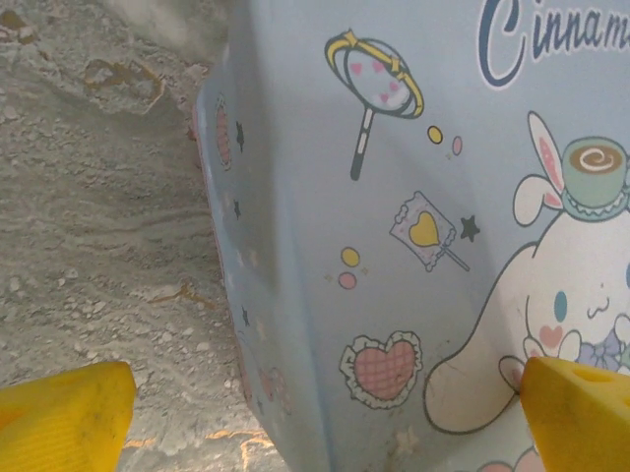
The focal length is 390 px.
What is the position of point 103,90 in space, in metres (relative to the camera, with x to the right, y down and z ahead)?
(-0.065, -0.044, 0.115)

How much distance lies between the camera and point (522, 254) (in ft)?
0.299

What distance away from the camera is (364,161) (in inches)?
2.78

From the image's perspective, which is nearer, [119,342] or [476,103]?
[476,103]

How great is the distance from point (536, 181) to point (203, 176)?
0.325ft

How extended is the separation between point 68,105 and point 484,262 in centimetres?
12.2

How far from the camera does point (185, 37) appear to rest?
125 mm

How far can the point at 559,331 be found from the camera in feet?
0.323

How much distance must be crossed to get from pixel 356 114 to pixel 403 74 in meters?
0.013

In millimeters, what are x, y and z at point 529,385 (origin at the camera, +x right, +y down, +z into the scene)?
(48, 34, 87)

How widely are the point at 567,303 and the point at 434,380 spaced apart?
4.6cm

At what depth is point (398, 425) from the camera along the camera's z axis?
3.06 inches

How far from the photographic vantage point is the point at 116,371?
84 mm

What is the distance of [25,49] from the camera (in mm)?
106

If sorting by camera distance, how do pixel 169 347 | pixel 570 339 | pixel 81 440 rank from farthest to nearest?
1. pixel 169 347
2. pixel 570 339
3. pixel 81 440

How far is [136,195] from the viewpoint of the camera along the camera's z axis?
121 millimetres

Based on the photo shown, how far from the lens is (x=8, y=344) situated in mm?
108

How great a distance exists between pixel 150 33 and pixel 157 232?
0.063m

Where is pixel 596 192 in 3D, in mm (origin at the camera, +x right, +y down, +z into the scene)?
(73, -12, 101)

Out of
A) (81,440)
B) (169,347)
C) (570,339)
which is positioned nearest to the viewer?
(81,440)

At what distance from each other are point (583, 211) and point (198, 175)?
114mm

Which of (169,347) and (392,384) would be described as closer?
(392,384)
